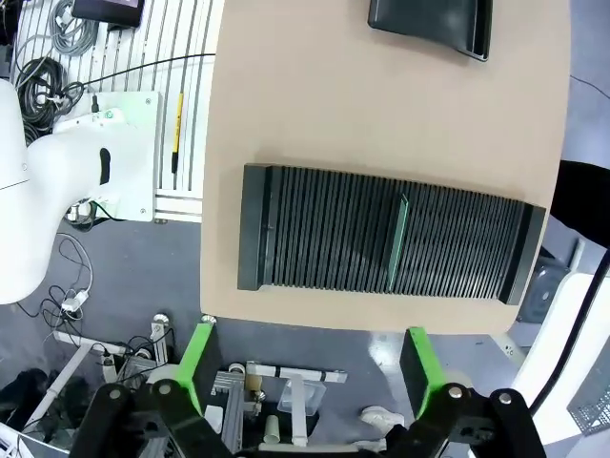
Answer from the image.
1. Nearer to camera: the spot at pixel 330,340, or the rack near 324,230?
The rack near 324,230.
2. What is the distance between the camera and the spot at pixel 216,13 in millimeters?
About 511 mm.
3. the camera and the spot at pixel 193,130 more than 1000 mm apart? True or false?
False.
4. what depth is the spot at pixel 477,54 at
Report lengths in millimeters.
About 404 mm.
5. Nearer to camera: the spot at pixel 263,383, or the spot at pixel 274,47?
The spot at pixel 274,47.
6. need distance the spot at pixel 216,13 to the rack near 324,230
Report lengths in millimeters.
About 438 mm.
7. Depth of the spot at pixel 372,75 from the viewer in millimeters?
About 438 mm.
